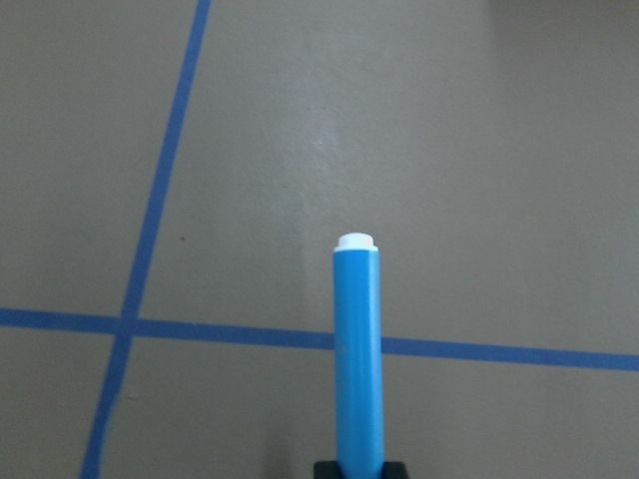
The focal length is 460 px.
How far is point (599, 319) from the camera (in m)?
0.31
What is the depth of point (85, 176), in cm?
30.0
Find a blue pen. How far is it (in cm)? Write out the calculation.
Position in the image: (355, 258)
Edges: (335, 356), (380, 355)
Size in pixels = √((380 - 335)² + (356 - 355)²) = 45 px
Actual size ≈ 1.5 cm
Depth = focal length · actual size / size in pixels = 460 · 1.5 / 45 = 15.3 cm
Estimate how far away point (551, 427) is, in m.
0.28
